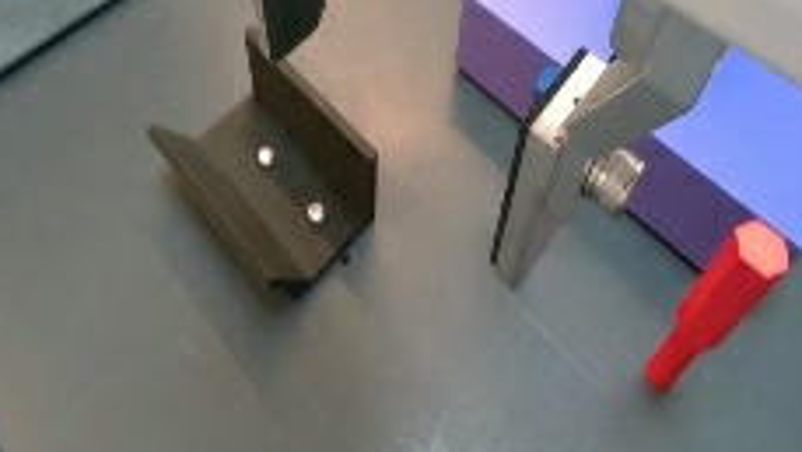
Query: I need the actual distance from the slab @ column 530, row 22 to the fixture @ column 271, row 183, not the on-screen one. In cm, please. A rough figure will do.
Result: Approx. 19 cm.
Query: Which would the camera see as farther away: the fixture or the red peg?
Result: The fixture.
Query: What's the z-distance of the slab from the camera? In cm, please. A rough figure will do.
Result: Approx. 36 cm.
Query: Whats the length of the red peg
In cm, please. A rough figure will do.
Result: Approx. 10 cm.
